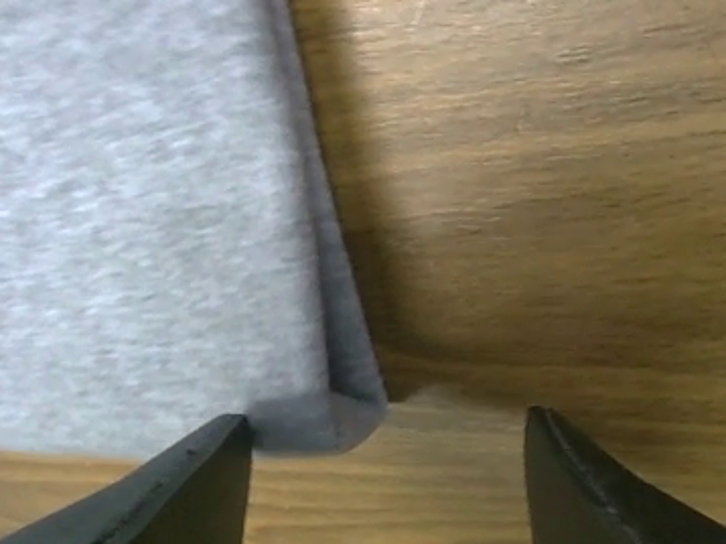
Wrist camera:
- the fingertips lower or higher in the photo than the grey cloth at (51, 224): Lower.
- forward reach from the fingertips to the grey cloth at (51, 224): 1.8 inches.
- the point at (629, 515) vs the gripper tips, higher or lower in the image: Lower.
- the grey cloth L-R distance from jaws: Left: 2.8 inches.
